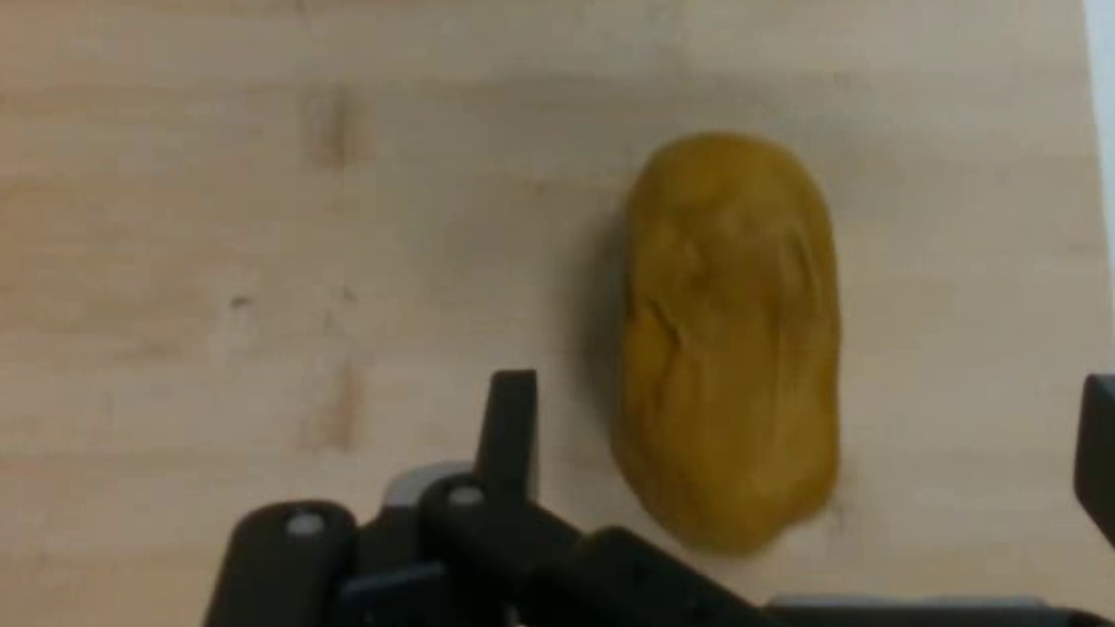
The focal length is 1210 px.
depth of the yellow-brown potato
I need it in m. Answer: 0.25 metres.
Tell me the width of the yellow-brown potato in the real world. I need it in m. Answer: 0.05 metres.
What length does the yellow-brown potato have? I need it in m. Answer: 0.09 metres.
